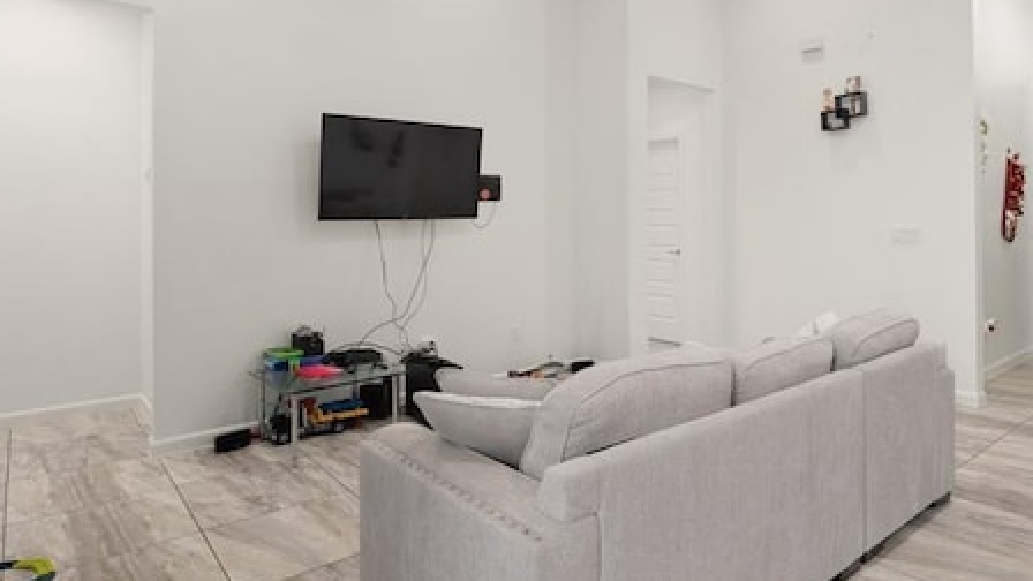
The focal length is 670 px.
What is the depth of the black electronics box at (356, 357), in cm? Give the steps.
Endpoints: (328, 360), (383, 352)
Actual size ≈ 33.2 cm
Apparent size = √((383 − 328)² + (360 − 352)²) = 56 px
Distance from the camera = focal length × actual size / apparent size = 670 × 33.2 / 56 = 397.2 cm
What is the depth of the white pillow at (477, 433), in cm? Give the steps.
Endpoints: (414, 396), (530, 434)
Actual size ≈ 32.4 cm
Apparent size = √((530 − 414)² + (434 − 396)²) = 122 px
Distance from the camera = focal length × actual size / apparent size = 670 × 32.4 / 122 = 177.9 cm
